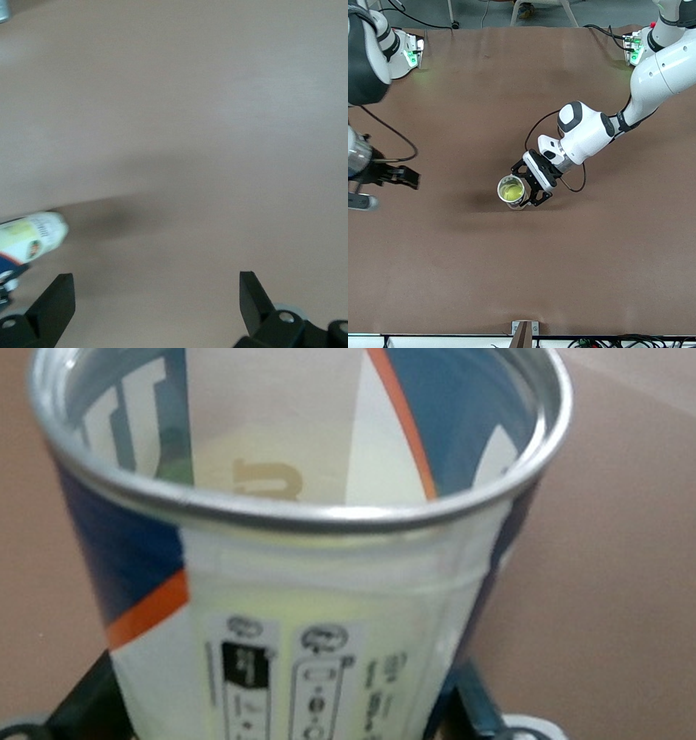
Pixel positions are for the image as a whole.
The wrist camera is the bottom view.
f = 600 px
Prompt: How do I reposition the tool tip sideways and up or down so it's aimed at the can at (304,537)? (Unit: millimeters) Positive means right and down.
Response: [+8, -60]

